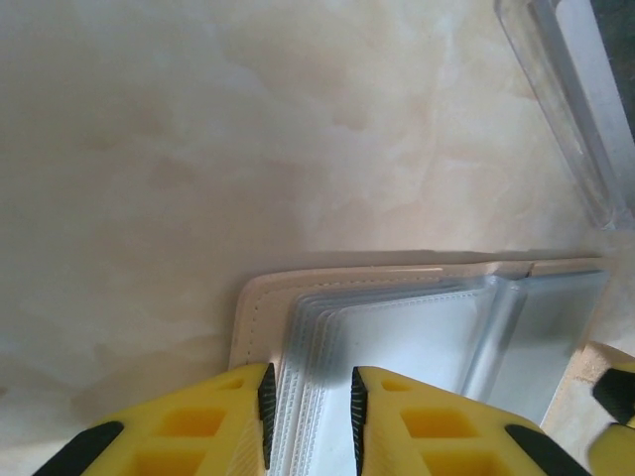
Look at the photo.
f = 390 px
<question>What distance is the card holder seen at <417, 327> from the camera at, in inches? Use a full sentence.</question>
<answer>Along the camera's viewing axis, the card holder seen at <417, 327> is 4.7 inches out.</answer>
<question>To grab the card holder seen at <417, 327>, do I steer left or right? Use a full sentence.</question>
<answer>To line up with the card holder seen at <417, 327>, the gripper must shift right.</answer>
